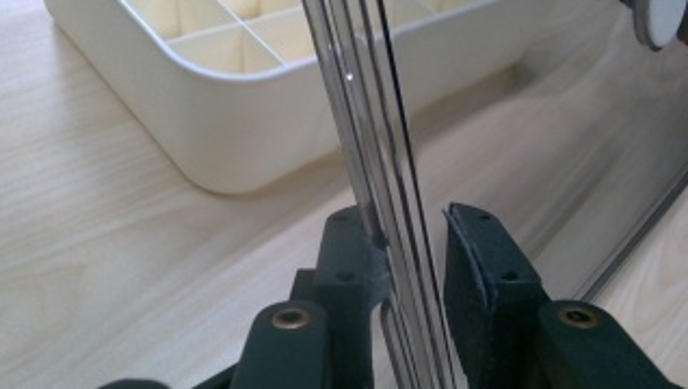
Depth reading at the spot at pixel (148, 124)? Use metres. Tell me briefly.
Estimated at 0.231 m.
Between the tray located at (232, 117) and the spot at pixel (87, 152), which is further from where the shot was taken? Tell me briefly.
It would be the spot at pixel (87, 152).
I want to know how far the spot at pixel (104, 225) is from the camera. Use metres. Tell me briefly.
The camera is 0.204 m from the spot at pixel (104, 225).
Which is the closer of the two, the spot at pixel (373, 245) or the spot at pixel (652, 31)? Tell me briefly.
Looks like the spot at pixel (373, 245).
